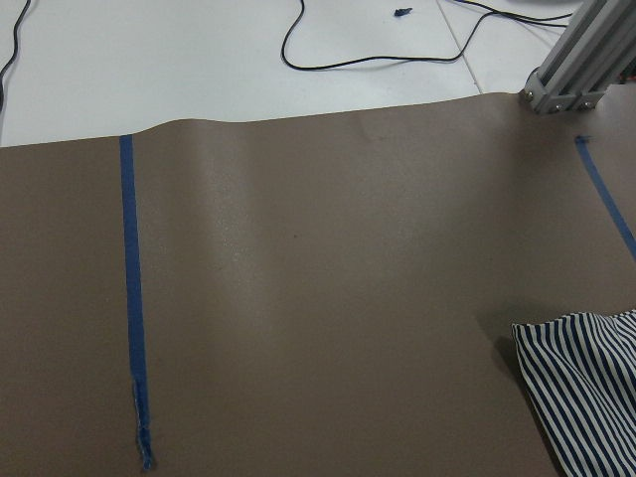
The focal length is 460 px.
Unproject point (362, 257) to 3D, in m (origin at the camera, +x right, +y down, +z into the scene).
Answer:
(0.034, 0.013, 0.357)

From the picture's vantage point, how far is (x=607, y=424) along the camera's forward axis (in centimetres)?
31.2

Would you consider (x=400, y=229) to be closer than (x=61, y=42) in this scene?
Yes

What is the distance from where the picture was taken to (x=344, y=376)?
0.32 meters

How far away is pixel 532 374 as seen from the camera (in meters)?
0.33

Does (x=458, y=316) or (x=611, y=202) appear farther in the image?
(x=611, y=202)

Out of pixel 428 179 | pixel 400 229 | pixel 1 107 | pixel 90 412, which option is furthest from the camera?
pixel 1 107

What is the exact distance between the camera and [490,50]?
0.63 metres

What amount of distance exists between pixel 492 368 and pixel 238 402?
179 millimetres

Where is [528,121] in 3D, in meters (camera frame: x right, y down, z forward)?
(0.196, -0.112, 0.433)

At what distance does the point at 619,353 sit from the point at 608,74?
0.795 feet

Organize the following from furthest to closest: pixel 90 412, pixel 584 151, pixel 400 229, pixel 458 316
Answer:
pixel 584 151 → pixel 400 229 → pixel 458 316 → pixel 90 412

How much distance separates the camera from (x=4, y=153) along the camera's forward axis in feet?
1.20

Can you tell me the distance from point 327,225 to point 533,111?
9.24 inches

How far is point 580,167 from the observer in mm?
417

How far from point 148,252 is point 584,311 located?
1.097 ft

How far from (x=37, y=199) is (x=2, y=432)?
0.547 ft

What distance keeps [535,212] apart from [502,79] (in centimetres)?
29.6

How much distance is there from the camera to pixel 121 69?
55.1cm

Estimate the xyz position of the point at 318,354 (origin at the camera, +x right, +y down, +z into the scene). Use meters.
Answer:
(0.000, 0.079, 0.321)

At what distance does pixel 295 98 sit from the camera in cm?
55.8

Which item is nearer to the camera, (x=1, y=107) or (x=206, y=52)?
(x=1, y=107)

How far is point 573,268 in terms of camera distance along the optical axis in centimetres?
37.1
